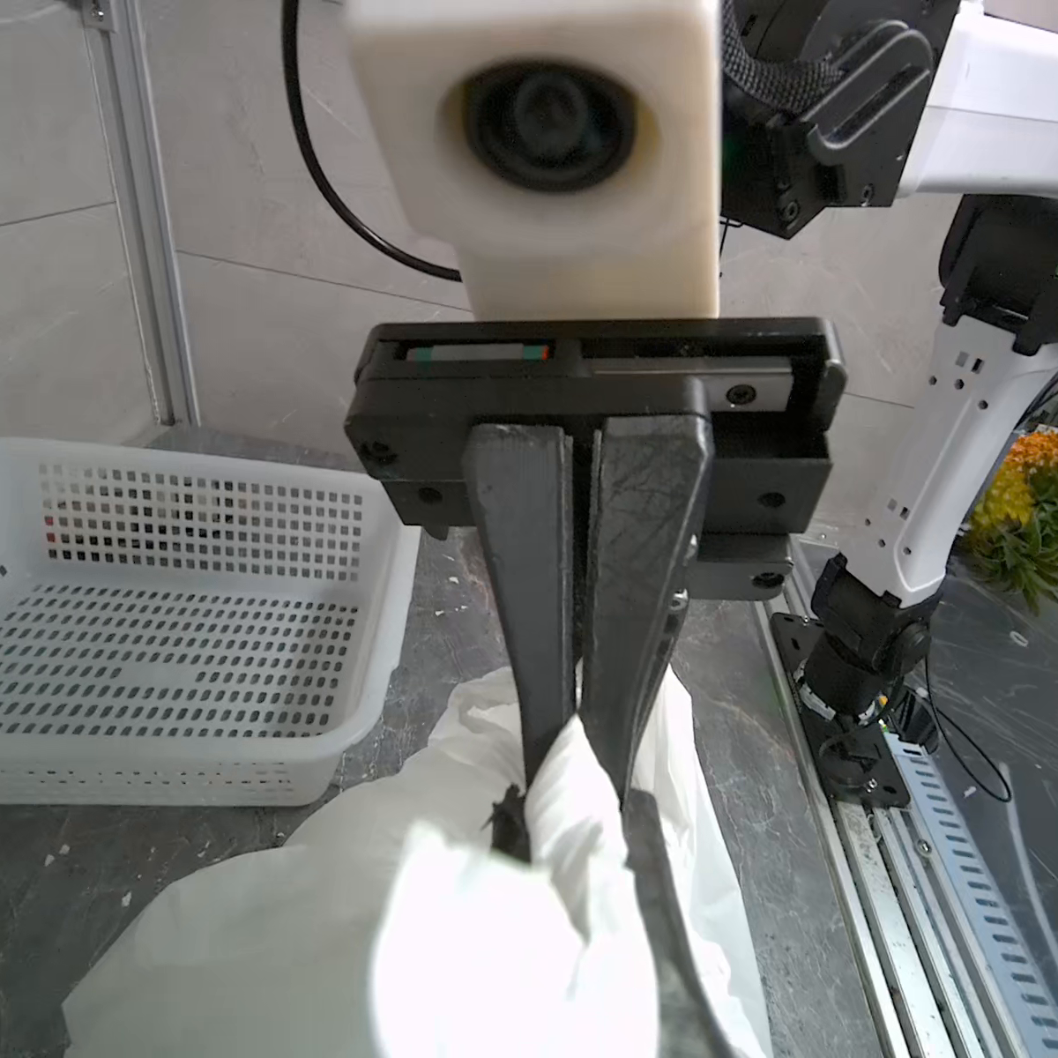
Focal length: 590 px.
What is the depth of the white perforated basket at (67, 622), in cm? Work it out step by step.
Real span ≈ 26.0 cm
Edges: (71, 802), (74, 443)
Span in the image = sqrt((74 - 71)^2 + (802 - 443)^2) = 359 px
Depth = focal length * real span / span in the image = 590 * 26.0 / 359 = 42.7 cm
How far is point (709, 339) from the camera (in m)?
0.110
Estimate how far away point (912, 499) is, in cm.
41.6
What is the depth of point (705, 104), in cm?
7.5
